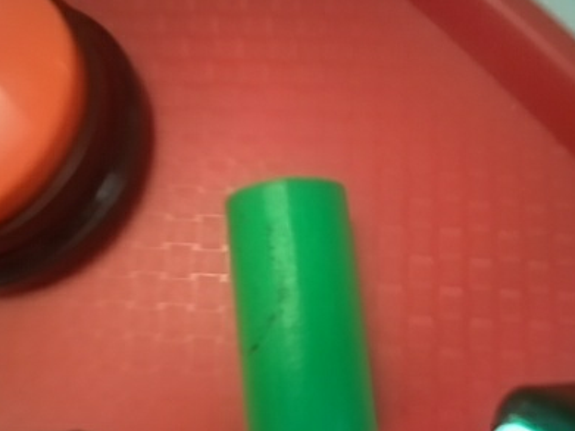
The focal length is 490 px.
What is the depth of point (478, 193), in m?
0.140
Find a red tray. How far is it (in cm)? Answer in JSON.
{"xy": [547, 239], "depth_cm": 13.7}
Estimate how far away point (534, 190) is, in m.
0.140
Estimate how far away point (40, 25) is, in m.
0.112
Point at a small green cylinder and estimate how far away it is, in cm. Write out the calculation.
Position in the image: (302, 337)
Endpoints: (239, 330), (360, 316)
Apparent size = √((360 - 239)² + (330 - 316)²) = 122 px
Actual size ≈ 2.8 cm
Depth = focal length × actual size / apparent size = 490 × 2.8 / 122 = 11.2 cm
